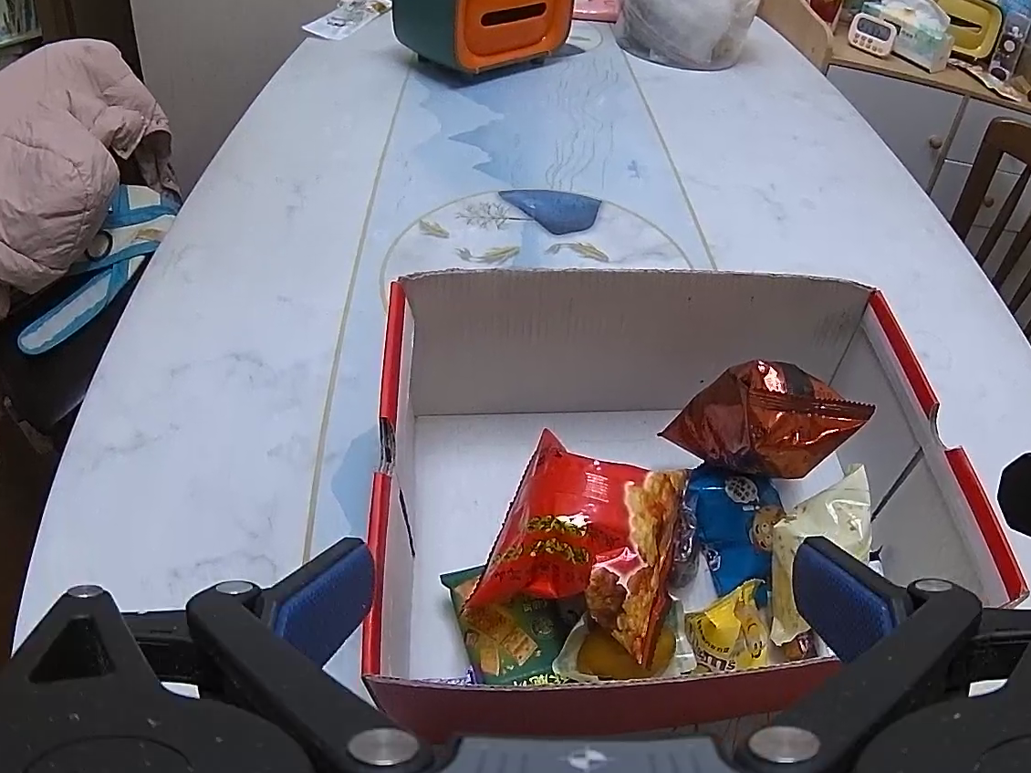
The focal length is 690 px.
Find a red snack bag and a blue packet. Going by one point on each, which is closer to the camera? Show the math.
Red snack bag: pixel (766, 418), depth ≈ 31.1 cm
Blue packet: pixel (731, 508), depth ≈ 35.6 cm
Compare the depths: 31.1 < 35.6
Answer: red snack bag
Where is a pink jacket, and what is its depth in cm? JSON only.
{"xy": [32, 183], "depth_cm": 72.0}
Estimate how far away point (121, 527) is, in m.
0.335
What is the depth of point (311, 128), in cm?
66.3
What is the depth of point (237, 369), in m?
0.430
